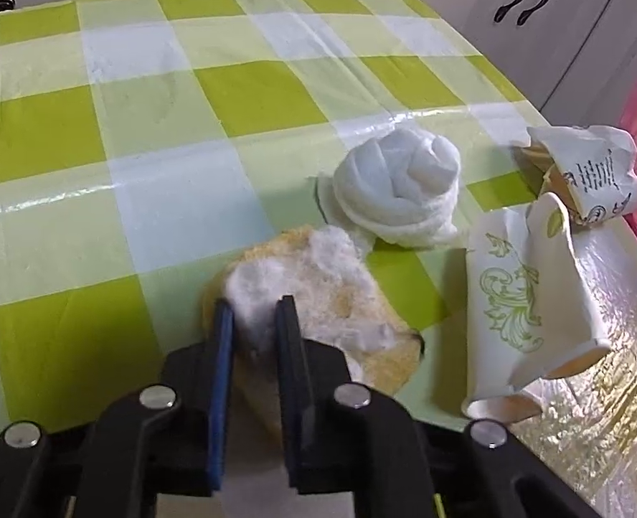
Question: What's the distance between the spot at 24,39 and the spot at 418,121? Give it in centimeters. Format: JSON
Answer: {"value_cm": 24}

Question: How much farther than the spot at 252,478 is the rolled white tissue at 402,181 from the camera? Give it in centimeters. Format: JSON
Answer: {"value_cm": 4}

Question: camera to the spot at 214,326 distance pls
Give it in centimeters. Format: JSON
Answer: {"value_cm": 11}

